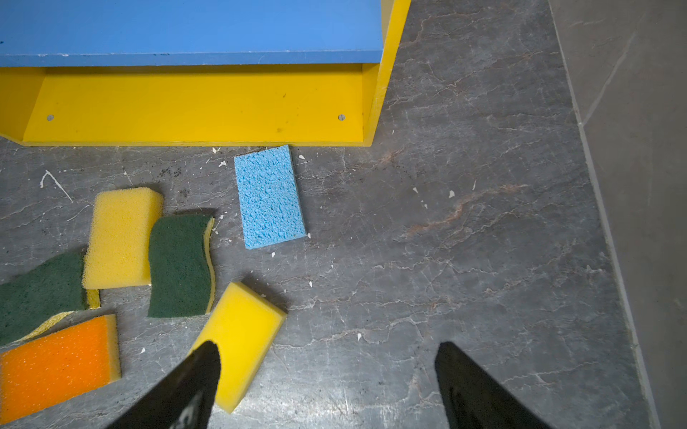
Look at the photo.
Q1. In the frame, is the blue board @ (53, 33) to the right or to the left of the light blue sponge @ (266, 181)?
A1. left

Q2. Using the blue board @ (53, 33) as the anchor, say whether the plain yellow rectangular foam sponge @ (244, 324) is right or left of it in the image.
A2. right

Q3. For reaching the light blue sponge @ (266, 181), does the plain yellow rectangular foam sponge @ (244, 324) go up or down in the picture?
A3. up

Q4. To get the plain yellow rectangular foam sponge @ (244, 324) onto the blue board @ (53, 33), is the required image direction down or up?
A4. up

